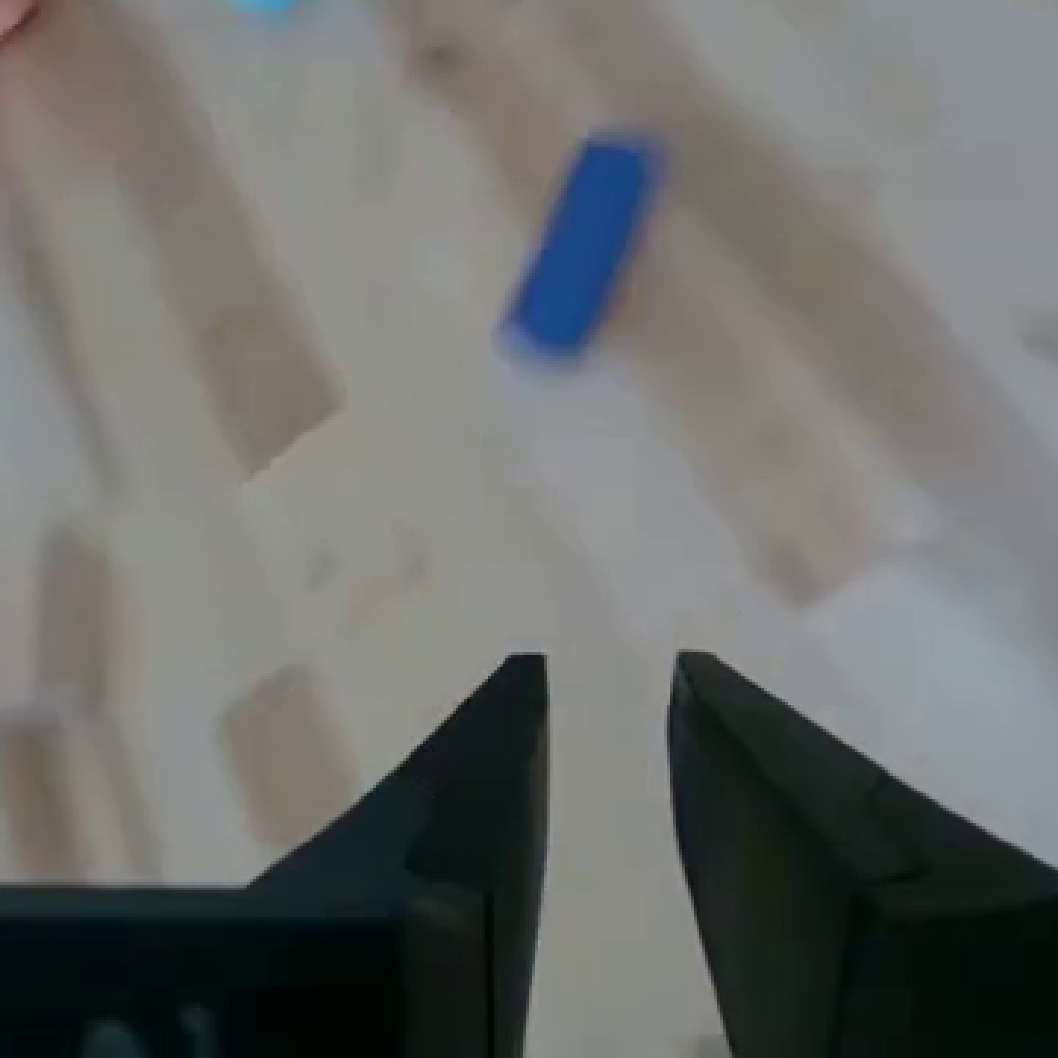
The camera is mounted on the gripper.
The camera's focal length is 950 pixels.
[request] What distance separates the blue block located at 583,242 from the camera? Measure in centimetres. Answer in JSON.
[reply] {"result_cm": 31.3}
[request] How wide is the blue block located at 583,242, for grasping purposes? Measure in centimetres. Answer in JSON.
[reply] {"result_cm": 3.2}
[request] Need to know how long the blue block located at 583,242 is before moving on. Measure in centimetres. Answer in JSON.
[reply] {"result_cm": 8.4}
